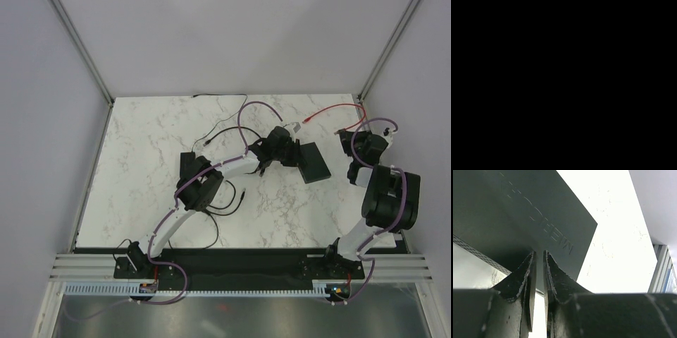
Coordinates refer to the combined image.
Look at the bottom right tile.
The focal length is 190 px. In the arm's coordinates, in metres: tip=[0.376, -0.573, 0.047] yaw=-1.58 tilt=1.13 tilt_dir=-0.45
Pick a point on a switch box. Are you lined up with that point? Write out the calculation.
Switch box: at (494, 197)
Where the gripper would land, going straight down: (514, 254)
Error right in the image ≈ -0.035 m
Error up in the image ≈ 0.042 m
Image right, in the arm's axes = (cos(yaw), sin(yaw)) = (cos(-1.58), sin(-1.58)) = (-0.009, -1.000)
Image up, in the arm's axes = (-sin(yaw), cos(yaw)) = (1.000, -0.009)
Move = error right × image right + error up × image up = -0.035 × (-0.009, -1.000) + 0.042 × (1.000, -0.009) = (0.042, 0.035) m
New position = tip + move = (0.376, -0.573) + (0.042, 0.035) = (0.418, -0.538) m
Distance to move = √(0.042² + 0.035²) = 0.055 m
Lined up (within 0.02 m)? 0.055 ≥ 0.02, so no
